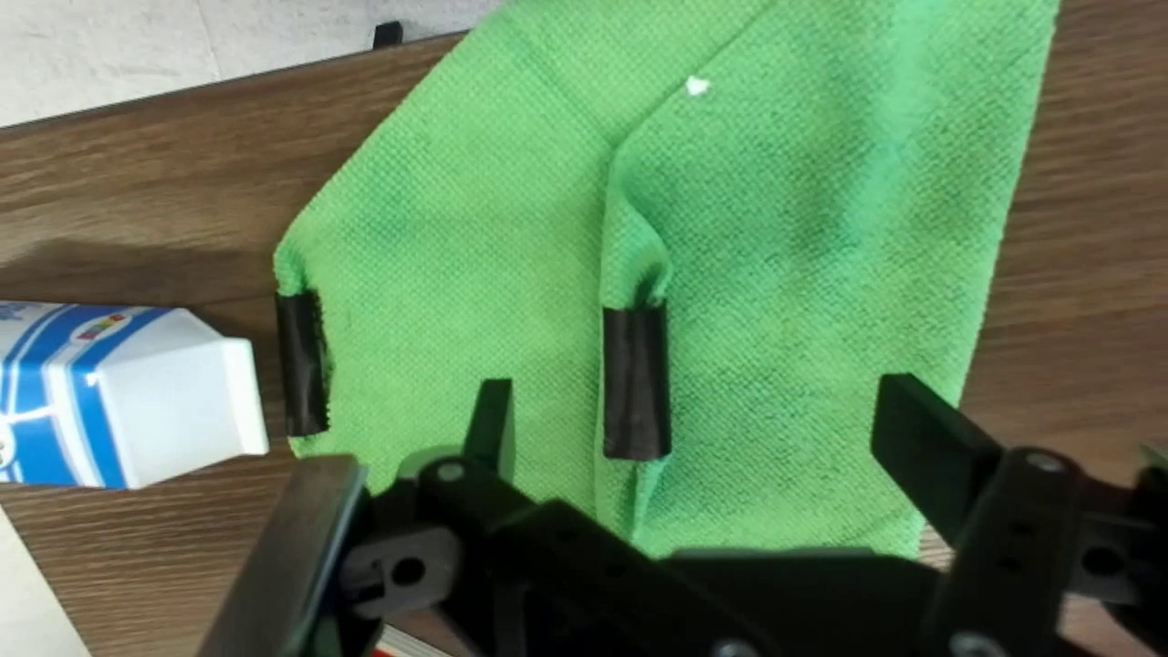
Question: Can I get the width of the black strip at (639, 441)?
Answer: 1.9 cm

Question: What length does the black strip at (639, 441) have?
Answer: 4.8 cm

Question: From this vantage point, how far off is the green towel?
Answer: 19.2 cm

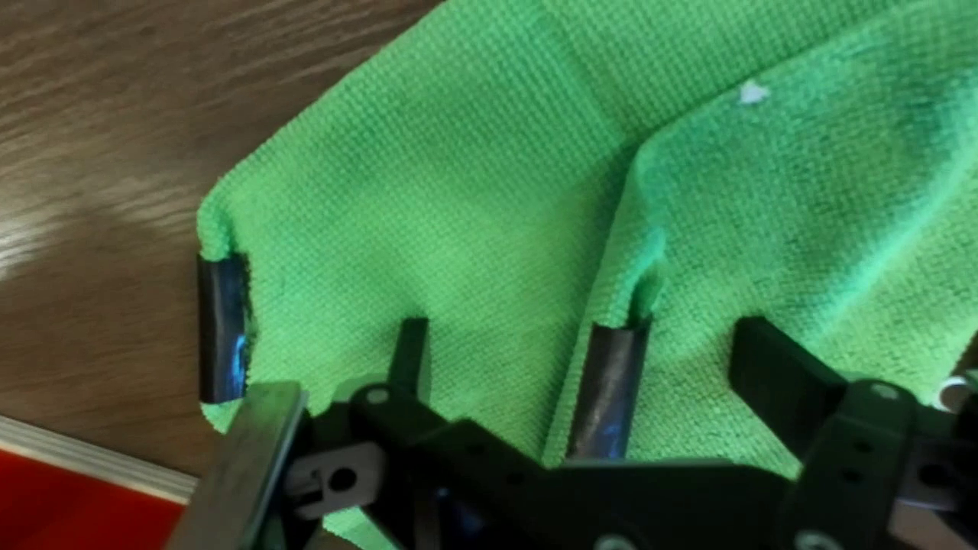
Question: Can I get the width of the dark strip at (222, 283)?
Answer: 1.2 cm

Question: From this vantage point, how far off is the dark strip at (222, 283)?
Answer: 15.3 cm

